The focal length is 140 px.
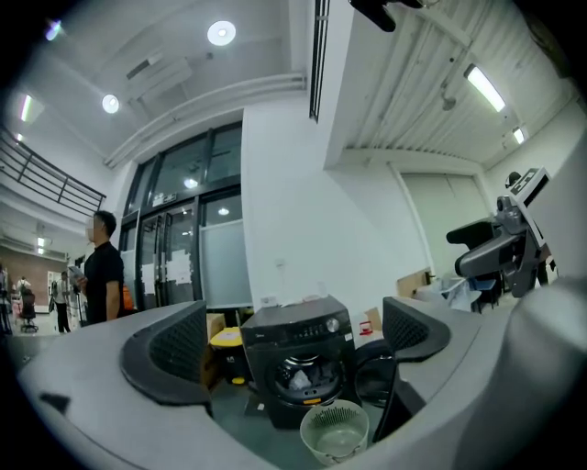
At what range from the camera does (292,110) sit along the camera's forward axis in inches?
86.15

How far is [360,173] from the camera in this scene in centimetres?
182.8

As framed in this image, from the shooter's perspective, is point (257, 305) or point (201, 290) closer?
point (257, 305)

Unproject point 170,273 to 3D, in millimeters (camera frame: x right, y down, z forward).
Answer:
(-2079, 638, 1781)

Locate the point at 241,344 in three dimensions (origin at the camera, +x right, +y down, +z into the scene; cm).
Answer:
(-49.2, 99.2, 100.8)

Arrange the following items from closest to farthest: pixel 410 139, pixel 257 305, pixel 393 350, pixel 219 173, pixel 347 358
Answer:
pixel 393 350 → pixel 347 358 → pixel 257 305 → pixel 410 139 → pixel 219 173

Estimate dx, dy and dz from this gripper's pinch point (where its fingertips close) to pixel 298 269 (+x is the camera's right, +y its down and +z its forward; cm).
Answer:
(1.6, 33.4, 139.8)

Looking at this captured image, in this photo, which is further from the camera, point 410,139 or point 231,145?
point 231,145

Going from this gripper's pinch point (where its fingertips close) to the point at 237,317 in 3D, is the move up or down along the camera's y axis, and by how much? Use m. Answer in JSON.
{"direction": "down", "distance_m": 0.582}

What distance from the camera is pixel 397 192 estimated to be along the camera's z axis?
1779 millimetres

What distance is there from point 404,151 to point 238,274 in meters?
3.359

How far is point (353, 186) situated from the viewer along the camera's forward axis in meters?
1.768

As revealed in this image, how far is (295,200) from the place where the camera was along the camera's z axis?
1.704m

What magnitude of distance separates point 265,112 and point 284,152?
131.2 centimetres

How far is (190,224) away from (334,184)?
7.697 ft

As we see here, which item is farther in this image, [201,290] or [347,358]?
[201,290]

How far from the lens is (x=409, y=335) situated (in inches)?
2.50

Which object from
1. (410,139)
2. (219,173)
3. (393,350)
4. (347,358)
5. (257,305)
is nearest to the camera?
(393,350)

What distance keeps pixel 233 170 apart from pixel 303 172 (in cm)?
135.9

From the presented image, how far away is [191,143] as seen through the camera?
2.524 metres

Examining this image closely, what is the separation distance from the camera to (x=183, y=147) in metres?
2.510

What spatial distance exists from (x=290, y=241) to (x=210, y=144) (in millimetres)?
2874

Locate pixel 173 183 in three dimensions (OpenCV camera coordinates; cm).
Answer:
(-255.7, -107.2, 224.6)

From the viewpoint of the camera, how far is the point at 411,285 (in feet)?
4.627

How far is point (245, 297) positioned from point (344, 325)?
1500mm

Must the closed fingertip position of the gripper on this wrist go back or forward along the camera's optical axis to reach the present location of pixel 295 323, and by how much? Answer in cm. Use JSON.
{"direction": "forward", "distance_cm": 53.1}

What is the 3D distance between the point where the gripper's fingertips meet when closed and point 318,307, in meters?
0.842
